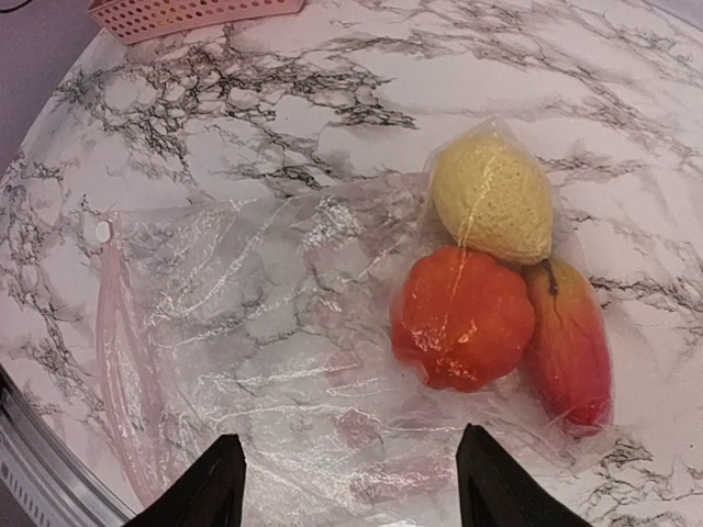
Would the orange-red fruit at column 462, row 313 have to move leftward in the picture to reach its centre?
(1) no
(2) yes
=> 2
If a vertical line through the gripper splits the frame and I delete the piece holding the orange-red fruit at column 462, row 313, is it the left or right piece that gets deleted?
(1) left
(2) right
=> 2
